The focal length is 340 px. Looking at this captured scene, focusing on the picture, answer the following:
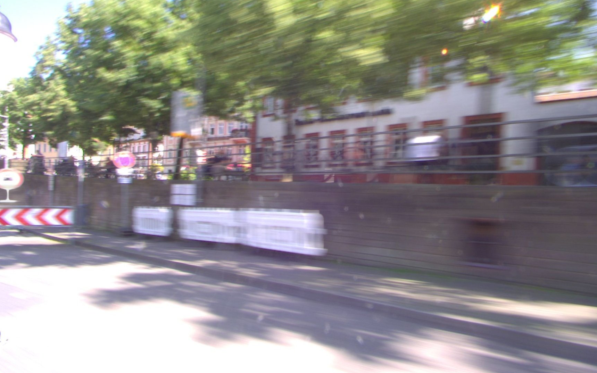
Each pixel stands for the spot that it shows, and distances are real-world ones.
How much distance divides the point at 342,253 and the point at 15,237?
515 inches

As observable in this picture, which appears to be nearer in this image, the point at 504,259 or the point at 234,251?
the point at 504,259

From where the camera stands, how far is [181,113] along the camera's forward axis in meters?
9.94

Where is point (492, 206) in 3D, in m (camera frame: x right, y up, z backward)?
(3.14, -0.32, -5.38)

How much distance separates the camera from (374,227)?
6716mm

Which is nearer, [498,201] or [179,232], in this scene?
[498,201]

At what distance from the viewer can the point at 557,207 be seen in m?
4.83

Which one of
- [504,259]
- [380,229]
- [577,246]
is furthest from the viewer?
[380,229]

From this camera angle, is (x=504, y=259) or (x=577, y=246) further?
(x=504, y=259)

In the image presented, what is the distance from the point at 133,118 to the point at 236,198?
10.9m

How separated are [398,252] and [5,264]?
28.5 feet

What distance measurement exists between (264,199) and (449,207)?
457cm

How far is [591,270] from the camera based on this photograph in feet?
14.9

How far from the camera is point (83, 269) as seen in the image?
24.3 feet

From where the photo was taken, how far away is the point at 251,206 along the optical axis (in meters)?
9.06

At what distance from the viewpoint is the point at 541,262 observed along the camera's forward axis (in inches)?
193

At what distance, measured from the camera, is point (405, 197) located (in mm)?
6333

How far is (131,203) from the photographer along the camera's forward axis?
44.2 ft

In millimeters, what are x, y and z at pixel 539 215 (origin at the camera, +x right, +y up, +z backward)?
(3599, -417, -4956)

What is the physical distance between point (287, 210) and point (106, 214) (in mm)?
10444

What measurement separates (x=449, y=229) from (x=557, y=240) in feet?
4.93

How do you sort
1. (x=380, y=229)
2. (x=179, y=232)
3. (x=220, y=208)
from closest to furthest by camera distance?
(x=380, y=229) → (x=220, y=208) → (x=179, y=232)

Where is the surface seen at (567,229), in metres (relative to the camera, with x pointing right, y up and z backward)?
(3.86, -0.58, -4.74)
